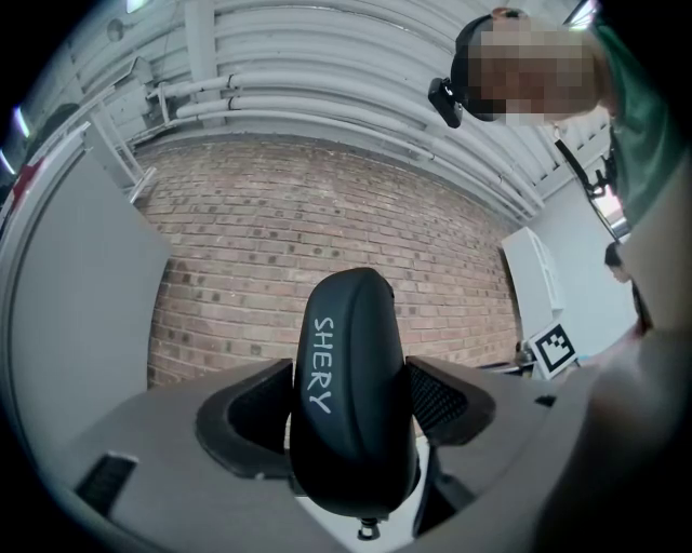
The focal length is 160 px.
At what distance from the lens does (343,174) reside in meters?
0.902

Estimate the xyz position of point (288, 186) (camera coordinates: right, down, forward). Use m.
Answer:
(-0.316, -0.482, 0.774)

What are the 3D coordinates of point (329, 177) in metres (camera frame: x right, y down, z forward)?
(-0.108, -0.580, 0.863)

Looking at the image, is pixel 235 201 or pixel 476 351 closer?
pixel 235 201

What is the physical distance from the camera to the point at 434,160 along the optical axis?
3.497 ft

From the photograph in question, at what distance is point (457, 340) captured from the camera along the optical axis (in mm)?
720

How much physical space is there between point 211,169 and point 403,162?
1.386 m

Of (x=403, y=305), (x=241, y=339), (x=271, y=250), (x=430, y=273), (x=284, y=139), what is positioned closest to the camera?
(x=241, y=339)

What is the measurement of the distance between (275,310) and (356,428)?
58.2 centimetres

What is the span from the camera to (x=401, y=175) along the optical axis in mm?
1055

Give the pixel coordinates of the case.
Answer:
(351, 401)

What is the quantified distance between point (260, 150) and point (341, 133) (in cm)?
62.9

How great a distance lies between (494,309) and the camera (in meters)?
0.869

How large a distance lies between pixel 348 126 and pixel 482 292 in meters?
1.417

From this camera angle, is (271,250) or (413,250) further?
(413,250)

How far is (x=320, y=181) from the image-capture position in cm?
83.6

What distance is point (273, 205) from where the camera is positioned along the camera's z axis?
713 mm

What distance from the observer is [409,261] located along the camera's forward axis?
0.796 metres
